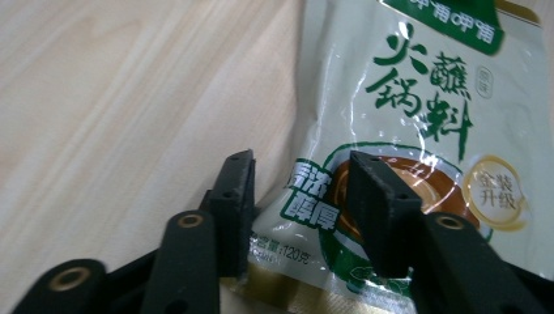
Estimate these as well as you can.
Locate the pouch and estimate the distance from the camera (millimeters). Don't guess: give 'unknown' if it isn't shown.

[418, 131], 103 mm

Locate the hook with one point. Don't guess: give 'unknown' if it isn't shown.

unknown

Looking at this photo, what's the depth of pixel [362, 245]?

Pixel [362, 245] has a depth from the camera of 90 mm.

